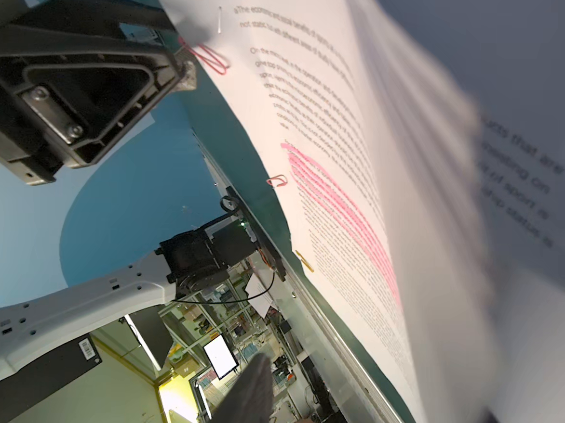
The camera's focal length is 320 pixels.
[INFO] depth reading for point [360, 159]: 5.3 inches
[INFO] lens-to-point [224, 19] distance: 6.4 inches
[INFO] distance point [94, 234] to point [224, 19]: 31.6 inches
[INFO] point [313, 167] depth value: 7.4 inches
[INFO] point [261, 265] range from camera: 28.0 inches
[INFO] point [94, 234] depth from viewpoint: 33.4 inches
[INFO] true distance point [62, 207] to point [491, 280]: 33.5 inches
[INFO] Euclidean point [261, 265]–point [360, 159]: 23.4 inches
